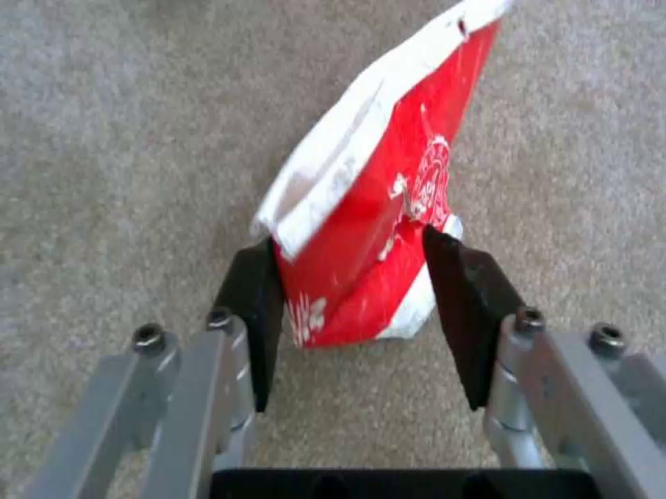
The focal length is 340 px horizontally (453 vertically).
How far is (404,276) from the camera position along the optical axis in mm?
148

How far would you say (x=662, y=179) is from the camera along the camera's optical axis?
250 mm

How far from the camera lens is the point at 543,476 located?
54mm

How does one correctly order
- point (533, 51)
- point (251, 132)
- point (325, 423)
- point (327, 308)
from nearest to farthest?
point (327, 308)
point (325, 423)
point (251, 132)
point (533, 51)

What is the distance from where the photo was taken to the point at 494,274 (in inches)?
3.87

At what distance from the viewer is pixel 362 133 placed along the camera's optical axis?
0.12 metres

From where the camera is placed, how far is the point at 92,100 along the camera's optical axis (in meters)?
0.19

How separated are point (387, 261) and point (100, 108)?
0.18 meters

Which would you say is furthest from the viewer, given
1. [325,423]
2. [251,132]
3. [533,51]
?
[533,51]

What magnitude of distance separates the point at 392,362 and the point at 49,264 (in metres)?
0.17

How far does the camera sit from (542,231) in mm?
218

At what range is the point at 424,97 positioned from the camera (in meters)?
0.14

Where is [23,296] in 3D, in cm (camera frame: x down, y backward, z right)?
(1.6, -15.7, -14.5)

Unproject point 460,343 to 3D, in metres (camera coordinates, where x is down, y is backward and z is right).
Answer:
(0.021, -0.102, 0.039)

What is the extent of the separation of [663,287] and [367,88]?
0.763 ft

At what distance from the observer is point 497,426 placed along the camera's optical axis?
0.09 m

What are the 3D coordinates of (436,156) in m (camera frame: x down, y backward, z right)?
(-0.031, -0.151, 0.046)

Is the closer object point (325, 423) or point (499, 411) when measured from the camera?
point (499, 411)

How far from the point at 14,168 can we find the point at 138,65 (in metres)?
0.08

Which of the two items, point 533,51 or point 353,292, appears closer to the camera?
point 353,292

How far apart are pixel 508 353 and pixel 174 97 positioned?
203 mm

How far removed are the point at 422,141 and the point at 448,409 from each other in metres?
0.10
